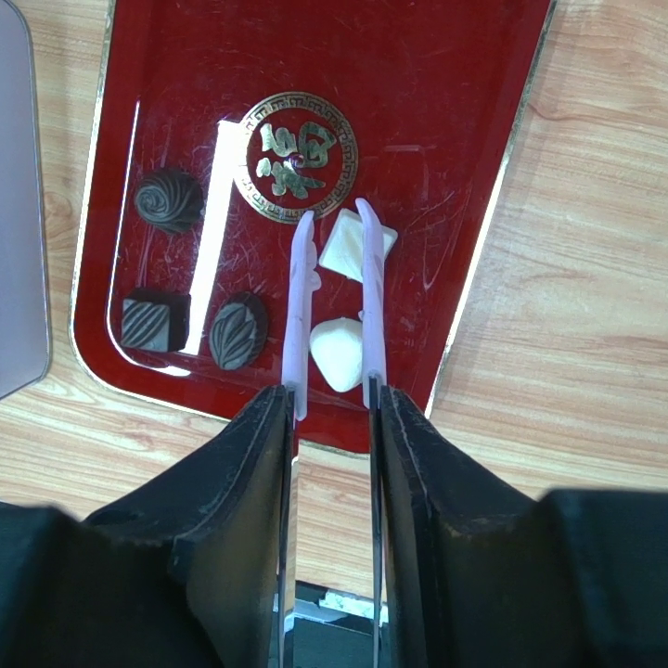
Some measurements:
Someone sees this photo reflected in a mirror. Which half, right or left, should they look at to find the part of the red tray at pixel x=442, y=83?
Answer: Left
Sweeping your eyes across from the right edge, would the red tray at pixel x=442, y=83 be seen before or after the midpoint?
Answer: Before
